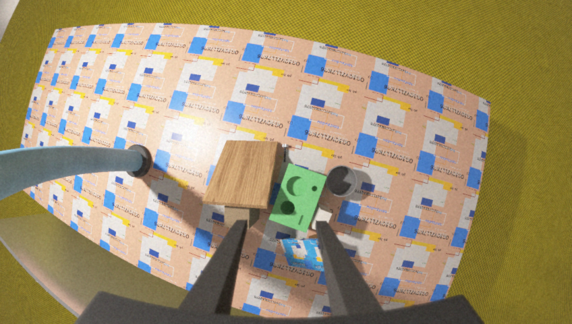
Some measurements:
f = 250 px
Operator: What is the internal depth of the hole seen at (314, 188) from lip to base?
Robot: 1.4 centimeters.
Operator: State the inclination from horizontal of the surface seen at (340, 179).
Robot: 0 deg.
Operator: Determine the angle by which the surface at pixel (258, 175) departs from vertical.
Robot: 44 deg.
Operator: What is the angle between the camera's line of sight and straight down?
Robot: 5 deg.
